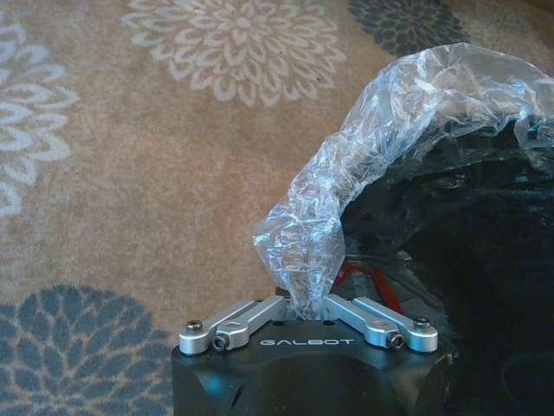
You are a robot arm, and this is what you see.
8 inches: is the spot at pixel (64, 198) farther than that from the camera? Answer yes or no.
Yes.
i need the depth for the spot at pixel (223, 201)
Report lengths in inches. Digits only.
21
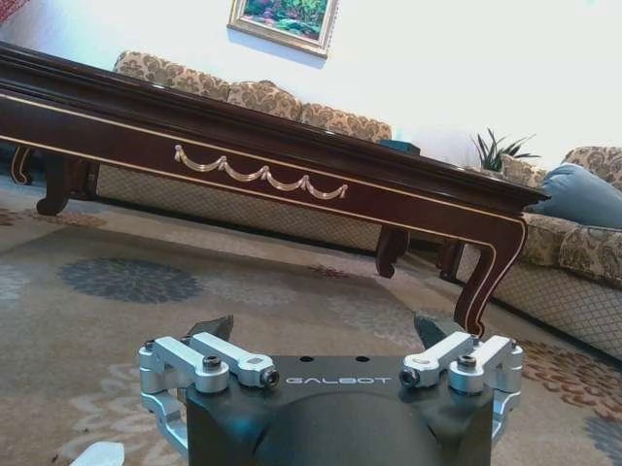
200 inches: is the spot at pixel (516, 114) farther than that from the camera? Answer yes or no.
No.
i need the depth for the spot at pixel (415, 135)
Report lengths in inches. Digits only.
129
